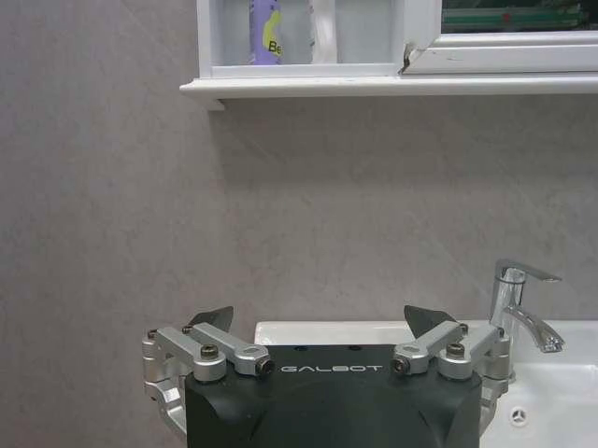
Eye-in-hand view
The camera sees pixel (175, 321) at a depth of 26.0 in.
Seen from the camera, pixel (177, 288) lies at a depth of 26.0 in.
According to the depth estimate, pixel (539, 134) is 23.6 in from the camera.
